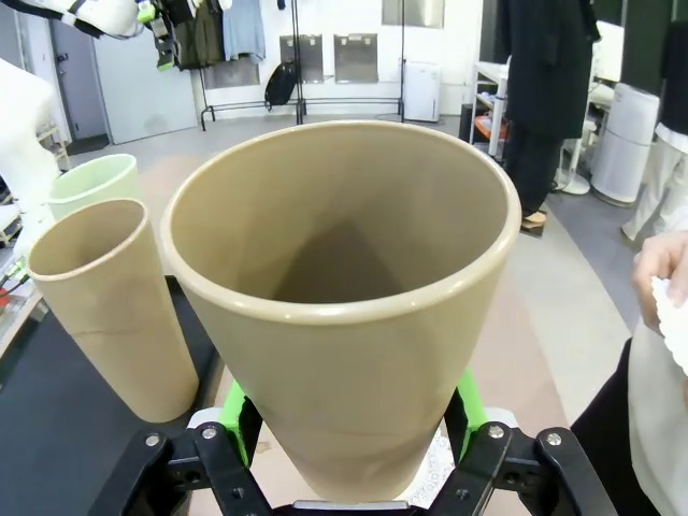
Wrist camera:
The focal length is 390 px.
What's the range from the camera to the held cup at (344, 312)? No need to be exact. The camera is 6 centimeters from the held cup at (344, 312).
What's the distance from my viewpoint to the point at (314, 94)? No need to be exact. That's 365 centimeters.
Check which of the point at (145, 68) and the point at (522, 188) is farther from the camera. The point at (145, 68) is the more distant one.
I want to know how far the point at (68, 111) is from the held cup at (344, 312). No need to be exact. Best guess: 539 centimeters.
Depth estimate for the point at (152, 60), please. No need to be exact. The camera is 324 centimeters from the point at (152, 60).
